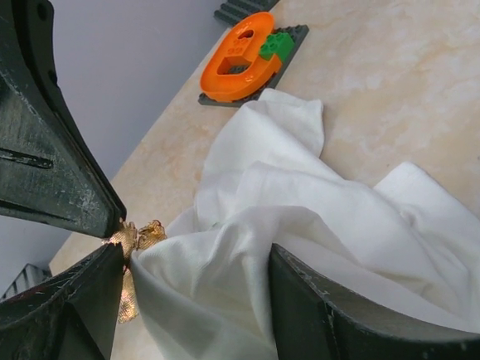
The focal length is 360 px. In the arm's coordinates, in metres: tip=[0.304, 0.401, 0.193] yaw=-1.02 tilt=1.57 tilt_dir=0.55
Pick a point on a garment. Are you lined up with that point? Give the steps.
Garment: pixel (390, 238)
Spot straight below the gripper: (192, 251)
Error right in the picture: about 0.061 m
Error up in the picture: about 0.058 m
Picture right, in the arm's axes = (cos(yaw), sin(yaw)) = (cos(-1.02), sin(-1.02)) = (0.523, -0.852)
Picture up, in the arm's axes = (-sin(yaw), cos(yaw)) = (0.852, 0.523)
Move = error right * picture right + error up * picture up = 0.061 * (0.523, -0.852) + 0.058 * (0.852, 0.523) = (0.081, -0.022) m
Target = tip + move = (0.304, 0.401) + (0.081, -0.022) = (0.385, 0.379) m
Distance to move = sqrt(0.081^2 + (-0.022)^2) = 0.084 m
Lined up (within 0.02 m)? 0.084 >= 0.02, so no
